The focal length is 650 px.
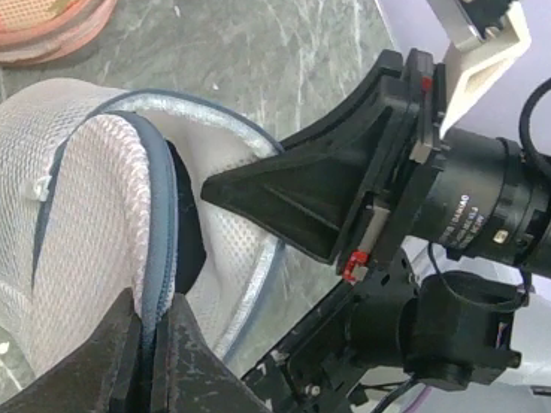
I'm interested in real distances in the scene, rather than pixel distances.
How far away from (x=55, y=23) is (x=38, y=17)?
1.2cm

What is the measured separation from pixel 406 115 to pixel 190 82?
0.27 m

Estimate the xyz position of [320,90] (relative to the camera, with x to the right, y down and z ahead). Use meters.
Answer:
(0.040, -0.110, 0.626)

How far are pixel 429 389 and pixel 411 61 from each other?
46.2cm

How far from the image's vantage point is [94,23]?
0.42m

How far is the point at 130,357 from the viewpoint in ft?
0.32

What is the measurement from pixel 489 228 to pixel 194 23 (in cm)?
31.4

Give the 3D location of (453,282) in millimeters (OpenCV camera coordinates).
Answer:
(132, 58, 508)

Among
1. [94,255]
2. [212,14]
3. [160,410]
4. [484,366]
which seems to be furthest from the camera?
[212,14]

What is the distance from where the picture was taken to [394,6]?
29.75 inches

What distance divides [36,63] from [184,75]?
0.13 m

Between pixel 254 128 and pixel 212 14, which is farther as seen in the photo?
pixel 212 14

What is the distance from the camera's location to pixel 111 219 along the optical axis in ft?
0.52

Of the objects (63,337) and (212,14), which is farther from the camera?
(212,14)

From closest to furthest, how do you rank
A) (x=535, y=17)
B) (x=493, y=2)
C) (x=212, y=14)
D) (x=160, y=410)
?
(x=160, y=410) → (x=493, y=2) → (x=212, y=14) → (x=535, y=17)

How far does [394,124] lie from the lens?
0.29m

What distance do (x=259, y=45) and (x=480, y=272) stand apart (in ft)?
0.87

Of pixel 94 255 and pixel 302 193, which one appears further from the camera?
pixel 302 193

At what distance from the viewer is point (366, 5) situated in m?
0.69

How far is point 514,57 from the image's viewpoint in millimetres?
270

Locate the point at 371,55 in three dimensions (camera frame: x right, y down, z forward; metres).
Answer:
(0.096, -0.155, 0.688)

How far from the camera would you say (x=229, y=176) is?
34.1cm

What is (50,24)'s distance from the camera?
0.40m
